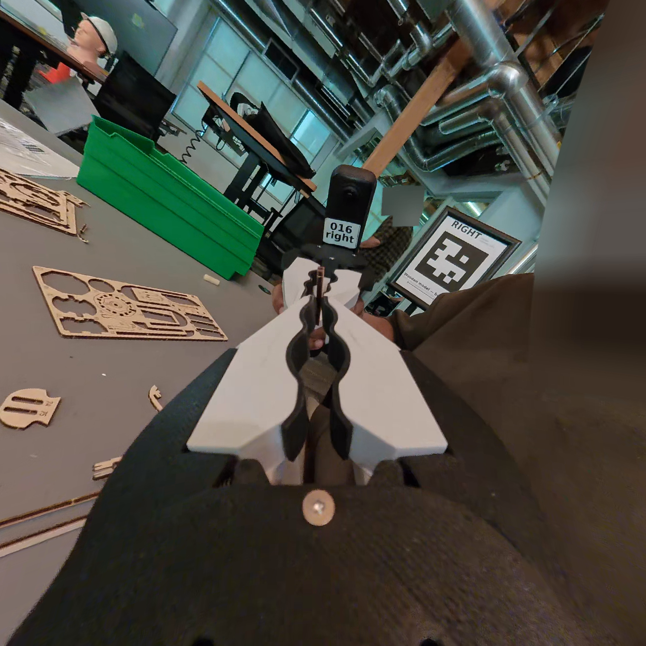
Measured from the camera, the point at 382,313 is 4312 millimetres away.
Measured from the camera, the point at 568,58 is 2222 millimetres away.
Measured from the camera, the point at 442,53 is 2750 millimetres away.
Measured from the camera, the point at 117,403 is 192 millimetres away.
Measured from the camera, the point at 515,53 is 2099 millimetres away.
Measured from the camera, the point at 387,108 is 3460 millimetres away.
